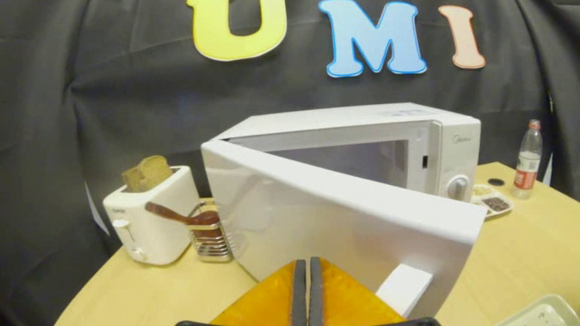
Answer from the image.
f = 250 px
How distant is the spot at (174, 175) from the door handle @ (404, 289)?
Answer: 0.549 metres
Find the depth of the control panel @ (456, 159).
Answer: 0.331 metres
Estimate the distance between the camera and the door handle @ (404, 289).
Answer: 0.109 metres
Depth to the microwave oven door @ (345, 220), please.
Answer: 0.155 metres
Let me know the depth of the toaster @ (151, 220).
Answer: 0.408 metres
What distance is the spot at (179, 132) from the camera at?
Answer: 0.740 metres
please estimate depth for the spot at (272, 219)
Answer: 0.238 metres
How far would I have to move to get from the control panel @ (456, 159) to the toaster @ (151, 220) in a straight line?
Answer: 0.555 metres
